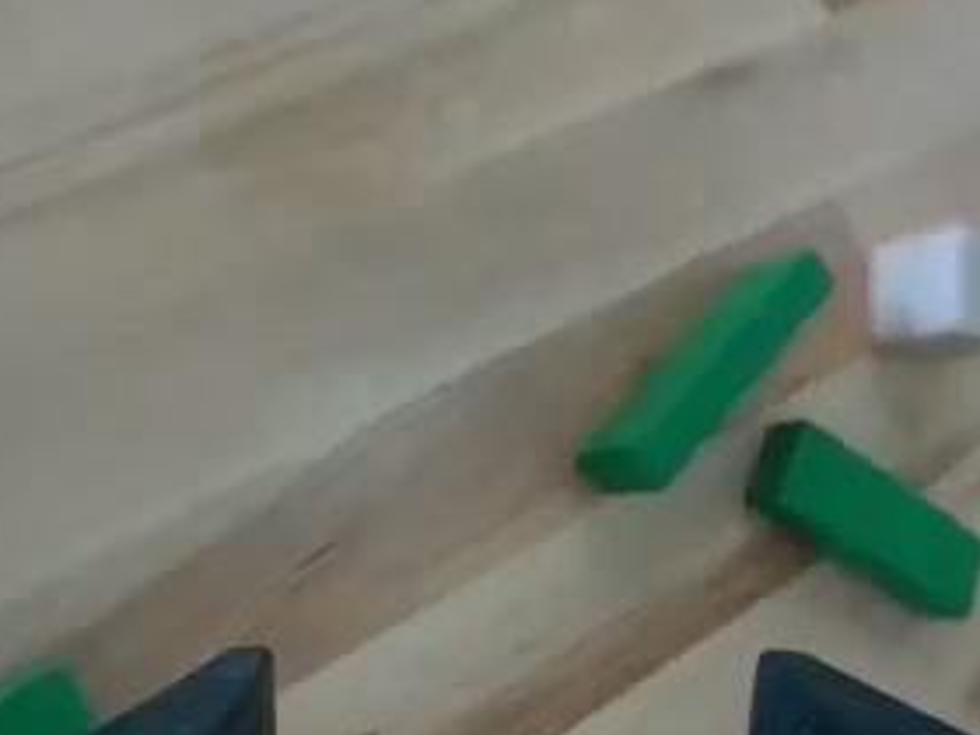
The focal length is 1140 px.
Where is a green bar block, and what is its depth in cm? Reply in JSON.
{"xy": [638, 449], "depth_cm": 26.0}
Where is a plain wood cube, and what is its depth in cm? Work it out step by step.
Pixel: (957, 292)
Edges: (959, 225), (959, 348)
Apparent size = 348 - 225 = 123 px
Physical size ~ 3.2 cm
Depth = focal length * physical size / apparent size = 1140 * 3.2 / 123 = 29.7 cm
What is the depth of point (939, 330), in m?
0.30
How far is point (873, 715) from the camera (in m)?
0.09
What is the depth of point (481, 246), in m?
0.27
